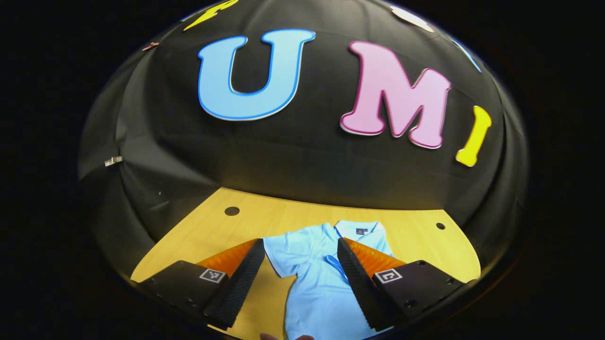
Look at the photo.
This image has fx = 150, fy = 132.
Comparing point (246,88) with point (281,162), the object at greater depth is point (281,162).
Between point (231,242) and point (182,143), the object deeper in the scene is point (182,143).
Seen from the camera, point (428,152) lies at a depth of fourteen inches.
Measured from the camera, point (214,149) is sixteen inches away.
